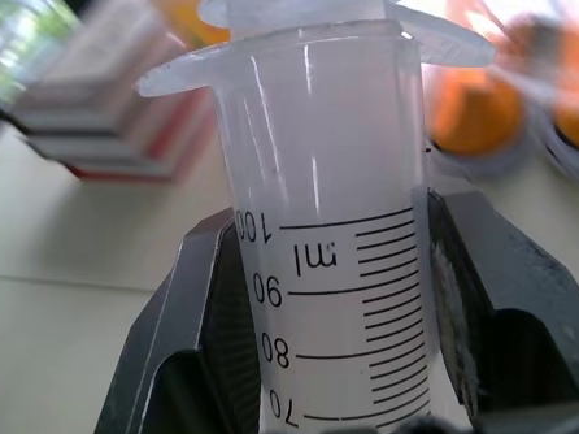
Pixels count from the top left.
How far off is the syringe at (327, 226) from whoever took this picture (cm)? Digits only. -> 7.7
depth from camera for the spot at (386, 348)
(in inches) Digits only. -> 3.2
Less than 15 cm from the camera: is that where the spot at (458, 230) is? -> yes
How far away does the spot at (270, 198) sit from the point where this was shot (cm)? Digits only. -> 7.8
